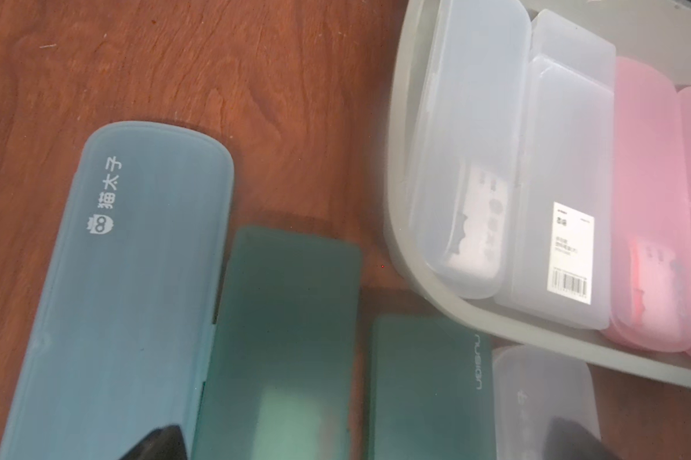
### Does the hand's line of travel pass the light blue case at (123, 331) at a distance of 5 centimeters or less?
No.

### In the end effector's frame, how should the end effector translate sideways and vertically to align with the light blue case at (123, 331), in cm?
Left: 11.5 centimeters, down: 3.9 centimeters.

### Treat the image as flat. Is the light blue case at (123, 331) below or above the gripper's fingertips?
Above.

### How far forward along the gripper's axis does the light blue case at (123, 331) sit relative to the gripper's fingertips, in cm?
7.9 centimeters.

